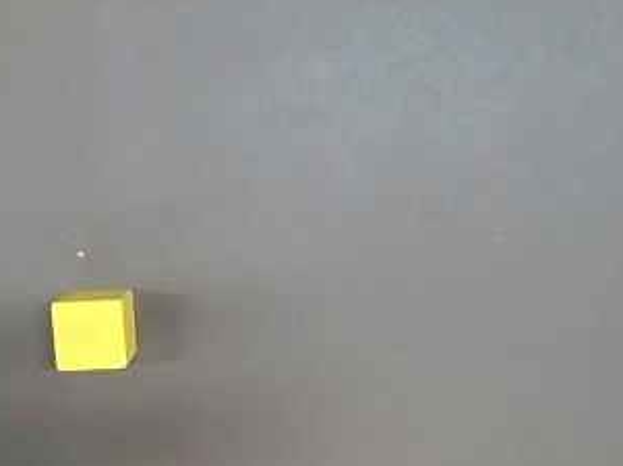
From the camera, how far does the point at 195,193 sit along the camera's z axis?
590 mm

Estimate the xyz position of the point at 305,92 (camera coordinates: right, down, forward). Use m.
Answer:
(-0.005, -0.100, 0.587)

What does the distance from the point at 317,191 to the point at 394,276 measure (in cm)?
8.5

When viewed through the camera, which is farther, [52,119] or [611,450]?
[611,450]

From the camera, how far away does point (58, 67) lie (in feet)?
1.894

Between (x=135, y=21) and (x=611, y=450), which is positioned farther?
(x=611, y=450)

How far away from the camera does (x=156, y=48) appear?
0.580 metres

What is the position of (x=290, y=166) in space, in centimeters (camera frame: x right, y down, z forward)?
(-1.6, -4.7, 59.1)

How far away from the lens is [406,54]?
589mm

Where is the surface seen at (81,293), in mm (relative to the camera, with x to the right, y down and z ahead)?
(-169, 44, 582)

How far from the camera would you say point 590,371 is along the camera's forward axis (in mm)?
616

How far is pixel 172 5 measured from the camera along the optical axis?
0.578 m

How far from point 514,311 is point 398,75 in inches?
7.68

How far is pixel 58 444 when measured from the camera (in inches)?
23.63

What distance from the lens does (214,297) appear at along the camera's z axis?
59.7 centimetres

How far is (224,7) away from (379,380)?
11.60 inches

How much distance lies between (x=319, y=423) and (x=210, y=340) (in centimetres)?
10.6

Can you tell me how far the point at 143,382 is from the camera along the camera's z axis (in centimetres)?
59.9

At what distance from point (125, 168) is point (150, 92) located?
5.7cm

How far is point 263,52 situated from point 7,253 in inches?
9.38
